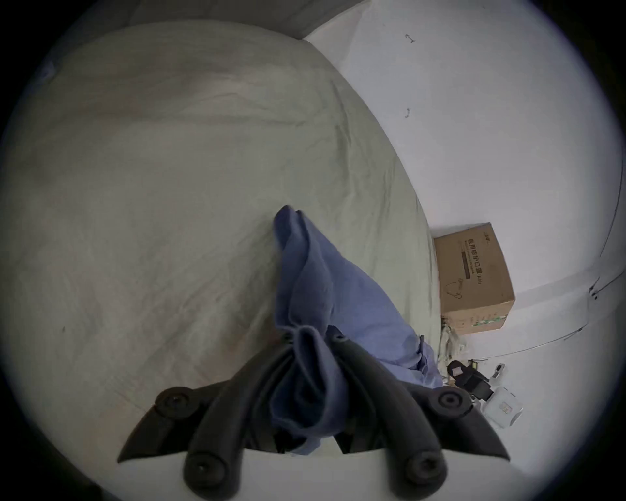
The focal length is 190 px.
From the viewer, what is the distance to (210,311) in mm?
101

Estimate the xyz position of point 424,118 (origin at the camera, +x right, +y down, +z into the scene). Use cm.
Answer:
(54.2, -64.6, 64.6)

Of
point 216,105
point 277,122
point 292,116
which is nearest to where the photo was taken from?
point 216,105

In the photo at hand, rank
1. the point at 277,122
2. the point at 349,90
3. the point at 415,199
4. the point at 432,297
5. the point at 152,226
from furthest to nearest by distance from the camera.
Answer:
the point at 415,199 → the point at 432,297 → the point at 349,90 → the point at 277,122 → the point at 152,226

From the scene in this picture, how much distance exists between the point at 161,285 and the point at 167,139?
104mm

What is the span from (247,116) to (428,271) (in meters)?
0.836

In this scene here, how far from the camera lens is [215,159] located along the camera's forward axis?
122 millimetres

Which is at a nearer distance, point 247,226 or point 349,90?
point 247,226

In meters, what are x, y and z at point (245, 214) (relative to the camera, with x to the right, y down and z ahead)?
(-0.052, -0.028, 0.136)

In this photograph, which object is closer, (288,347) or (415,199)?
(288,347)

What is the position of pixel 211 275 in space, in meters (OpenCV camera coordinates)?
(-0.066, 0.015, 0.108)

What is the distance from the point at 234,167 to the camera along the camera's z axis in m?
0.135

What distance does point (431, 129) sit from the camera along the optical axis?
67.2cm

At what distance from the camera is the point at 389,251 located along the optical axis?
1.159 ft

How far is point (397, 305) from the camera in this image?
33.5 cm

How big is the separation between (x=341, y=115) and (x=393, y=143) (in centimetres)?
63.1

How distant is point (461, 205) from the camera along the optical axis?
3.047 feet

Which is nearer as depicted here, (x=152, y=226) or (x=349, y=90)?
(x=152, y=226)

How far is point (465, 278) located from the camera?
896 millimetres

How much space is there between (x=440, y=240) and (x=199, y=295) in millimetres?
1500

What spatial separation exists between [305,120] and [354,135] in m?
0.200

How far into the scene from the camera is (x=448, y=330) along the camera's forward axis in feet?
2.689

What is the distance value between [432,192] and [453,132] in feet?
1.321
